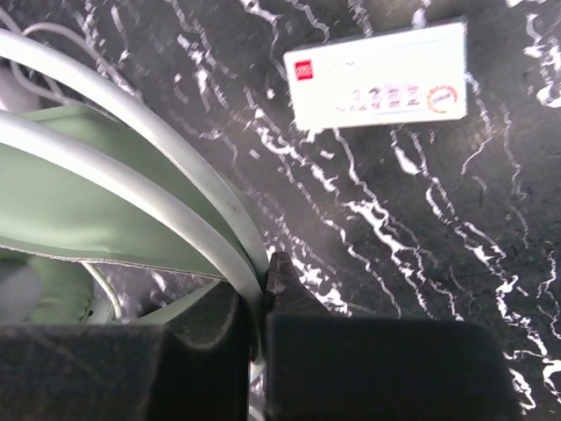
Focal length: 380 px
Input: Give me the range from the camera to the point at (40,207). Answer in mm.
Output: Around 106 millimeters
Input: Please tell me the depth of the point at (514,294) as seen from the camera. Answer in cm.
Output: Around 32 centimeters
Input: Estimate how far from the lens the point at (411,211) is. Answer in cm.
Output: Around 32 centimeters
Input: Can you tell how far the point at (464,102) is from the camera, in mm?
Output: Around 229 millimeters
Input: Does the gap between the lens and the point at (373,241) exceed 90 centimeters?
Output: No
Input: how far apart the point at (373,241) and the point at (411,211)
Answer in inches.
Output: Around 2 inches
